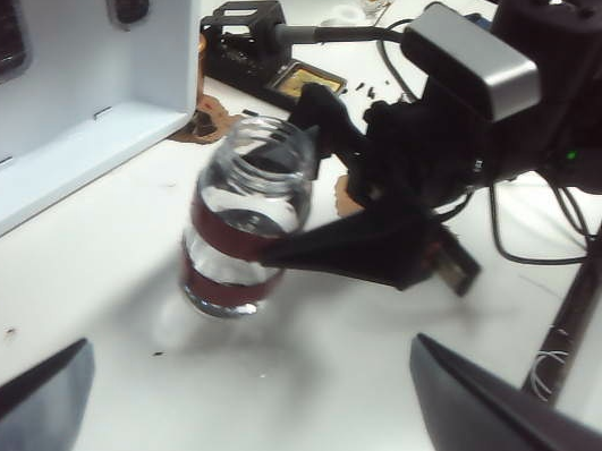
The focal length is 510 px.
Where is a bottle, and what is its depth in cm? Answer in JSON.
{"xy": [251, 201], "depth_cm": 23.2}
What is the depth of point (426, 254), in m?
0.244
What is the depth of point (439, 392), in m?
0.089
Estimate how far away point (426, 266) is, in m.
0.250
